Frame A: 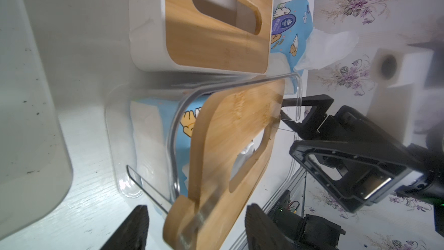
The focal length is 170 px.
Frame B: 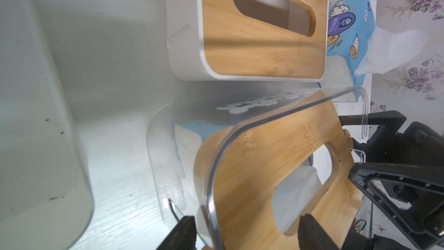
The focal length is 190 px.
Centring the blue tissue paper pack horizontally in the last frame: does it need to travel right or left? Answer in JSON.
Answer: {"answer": "left"}
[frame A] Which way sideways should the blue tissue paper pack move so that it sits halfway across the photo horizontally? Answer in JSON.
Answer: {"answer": "left"}
